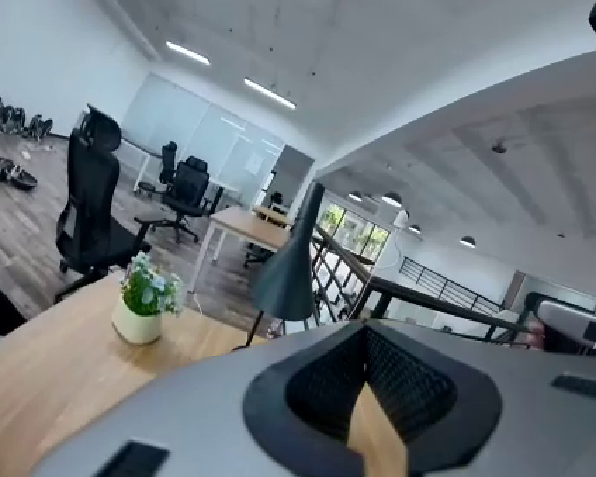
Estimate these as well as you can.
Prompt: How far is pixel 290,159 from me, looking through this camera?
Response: 5.31 m

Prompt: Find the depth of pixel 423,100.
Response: 1.32 m

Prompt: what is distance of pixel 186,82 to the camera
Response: 4.45 m

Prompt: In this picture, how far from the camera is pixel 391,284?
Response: 1.18 m

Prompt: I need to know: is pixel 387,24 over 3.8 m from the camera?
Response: Nope

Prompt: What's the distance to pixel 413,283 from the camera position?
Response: 7.00 m

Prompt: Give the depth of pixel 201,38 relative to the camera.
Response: 3.90 m

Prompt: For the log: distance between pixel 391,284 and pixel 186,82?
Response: 6.27 m

